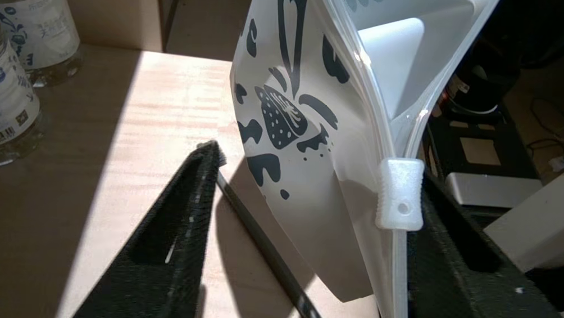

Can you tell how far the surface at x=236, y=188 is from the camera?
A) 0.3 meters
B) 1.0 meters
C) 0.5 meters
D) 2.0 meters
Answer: A)
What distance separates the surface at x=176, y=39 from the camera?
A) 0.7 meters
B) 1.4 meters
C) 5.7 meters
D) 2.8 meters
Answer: B)
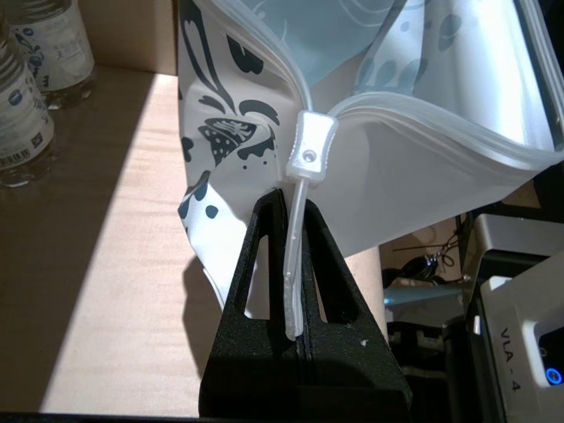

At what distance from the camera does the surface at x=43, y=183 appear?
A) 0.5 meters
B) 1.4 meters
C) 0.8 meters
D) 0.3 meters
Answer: D)
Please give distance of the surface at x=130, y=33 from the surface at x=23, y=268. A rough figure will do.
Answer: 0.2 meters
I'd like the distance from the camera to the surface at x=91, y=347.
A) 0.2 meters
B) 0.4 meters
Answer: A)
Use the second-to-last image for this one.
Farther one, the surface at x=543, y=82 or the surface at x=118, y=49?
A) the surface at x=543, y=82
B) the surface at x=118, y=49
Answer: A)
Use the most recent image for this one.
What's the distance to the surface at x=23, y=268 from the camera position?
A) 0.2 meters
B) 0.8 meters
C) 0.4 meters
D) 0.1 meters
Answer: A)
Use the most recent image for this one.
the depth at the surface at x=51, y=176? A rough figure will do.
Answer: 0.3 meters
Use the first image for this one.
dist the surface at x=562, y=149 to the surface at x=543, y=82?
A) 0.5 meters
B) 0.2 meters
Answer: A)
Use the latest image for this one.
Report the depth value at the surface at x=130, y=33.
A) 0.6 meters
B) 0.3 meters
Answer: B)
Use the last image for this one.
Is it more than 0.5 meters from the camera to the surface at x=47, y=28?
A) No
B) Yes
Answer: A)
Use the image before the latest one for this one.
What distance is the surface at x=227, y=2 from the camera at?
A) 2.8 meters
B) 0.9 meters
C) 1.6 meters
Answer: C)
